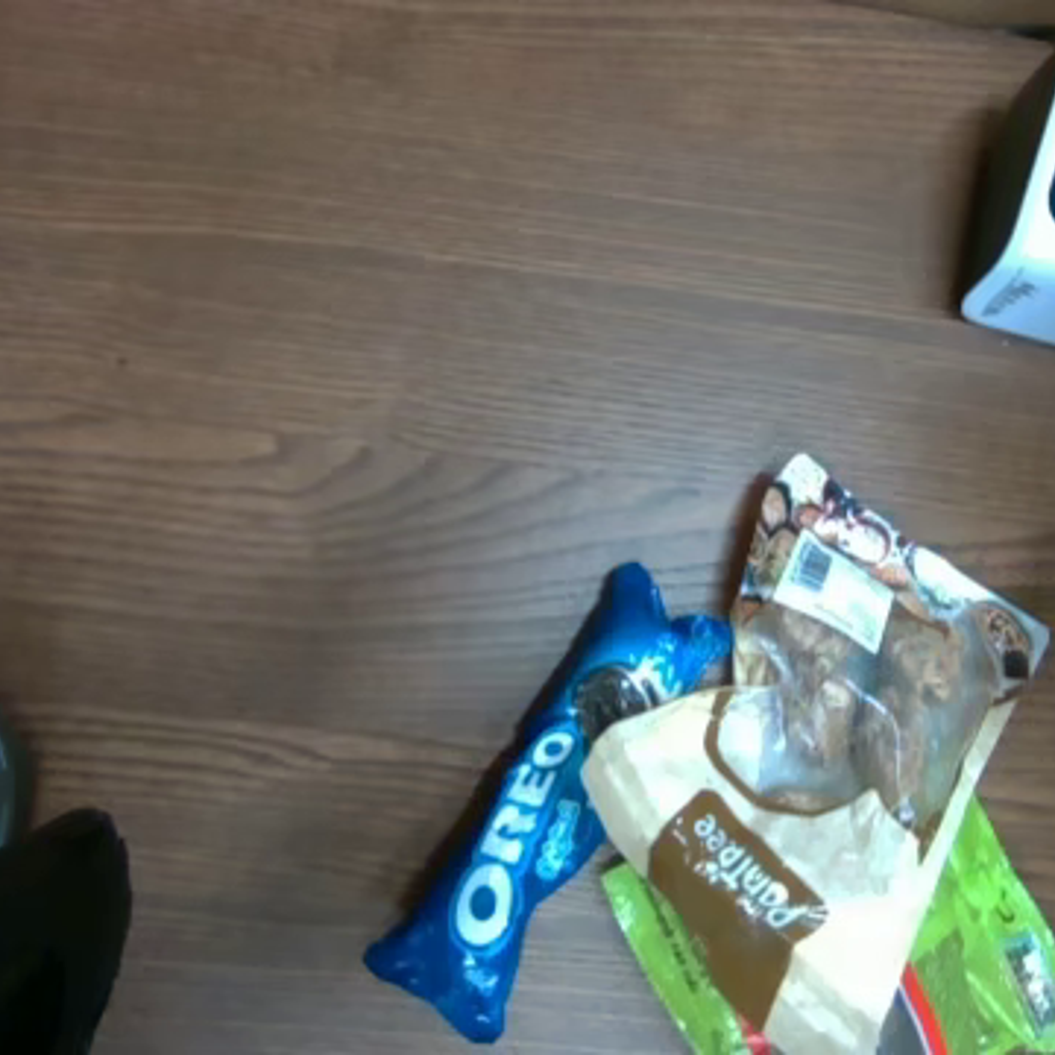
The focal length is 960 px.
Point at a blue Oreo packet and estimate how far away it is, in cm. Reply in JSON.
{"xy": [446, 953], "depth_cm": 35.9}
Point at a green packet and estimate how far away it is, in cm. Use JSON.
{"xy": [986, 1000], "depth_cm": 40.1}
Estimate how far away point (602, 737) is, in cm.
37.0
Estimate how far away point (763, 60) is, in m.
0.469
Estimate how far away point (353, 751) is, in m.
0.404
